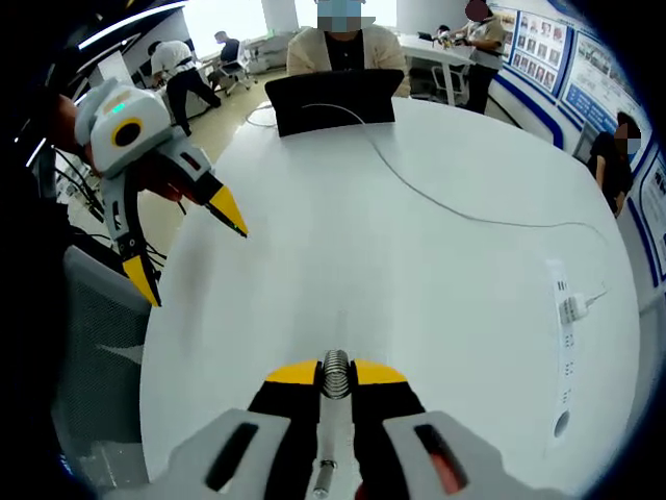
What's the distance to the spring at (333, 373) from the camera position? 11 centimetres
Along the viewing direction, how far away is the spot at pixel (393, 341)? 19 centimetres
Please determine whether the spot at pixel (203, 329) is closer to the camera than the spot at pixel (419, 378). Write 1 for yes and 0 for no. 0
